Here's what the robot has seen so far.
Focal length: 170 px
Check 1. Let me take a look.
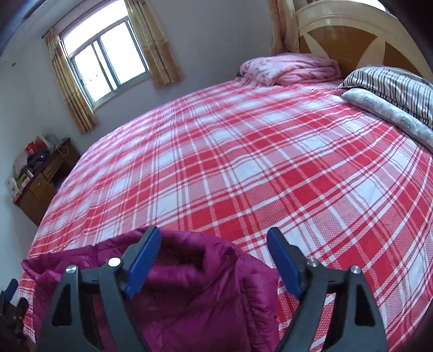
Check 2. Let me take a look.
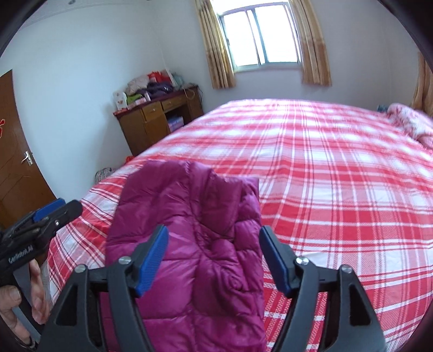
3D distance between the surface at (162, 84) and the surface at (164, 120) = 59.4 cm
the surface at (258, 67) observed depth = 169.9 cm
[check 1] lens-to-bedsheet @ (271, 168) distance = 29.4 cm
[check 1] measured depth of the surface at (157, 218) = 29.6 cm
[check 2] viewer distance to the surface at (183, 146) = 63.8 cm
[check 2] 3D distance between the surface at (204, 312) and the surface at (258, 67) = 236.8 cm
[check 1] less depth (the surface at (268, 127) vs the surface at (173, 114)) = the surface at (268, 127)
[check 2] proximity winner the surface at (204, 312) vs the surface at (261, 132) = the surface at (204, 312)
